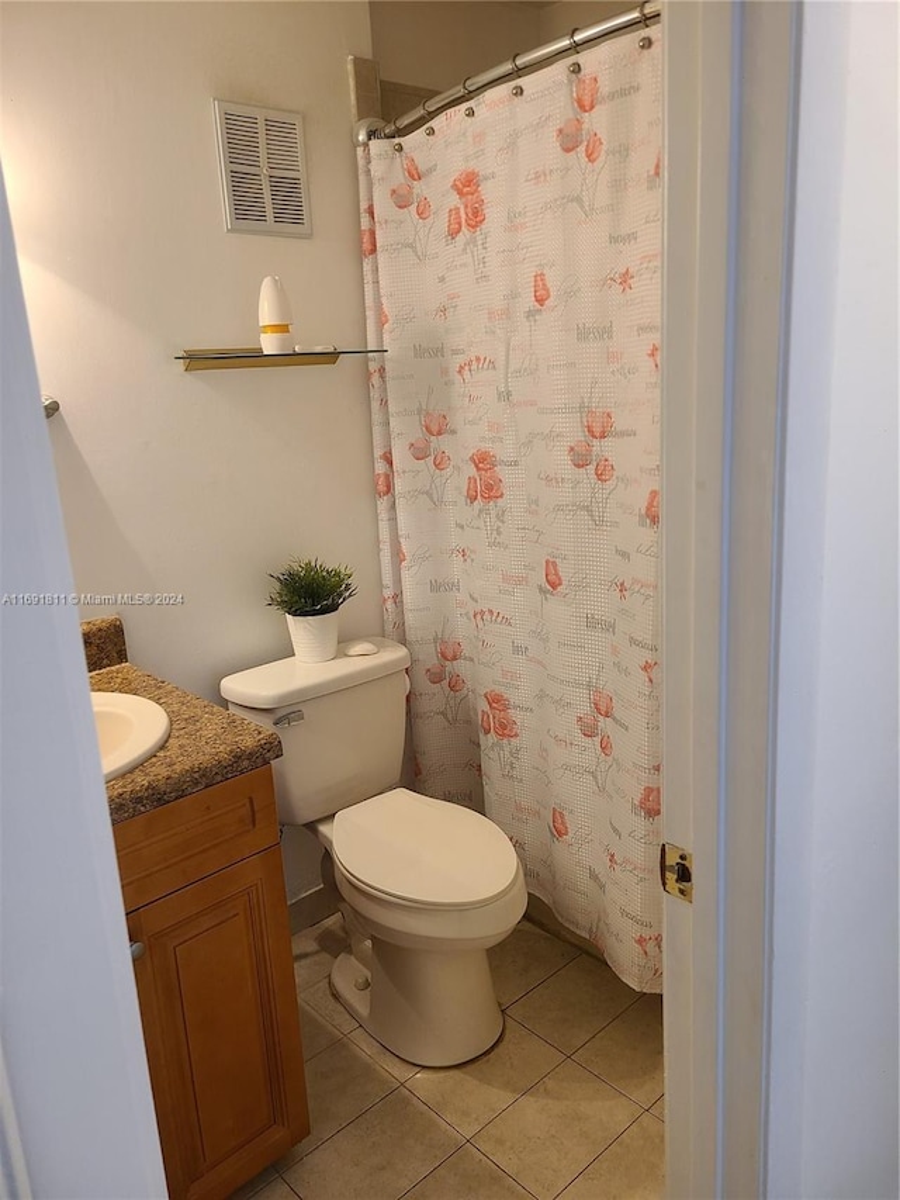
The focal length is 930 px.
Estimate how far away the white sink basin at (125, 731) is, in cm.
153.5
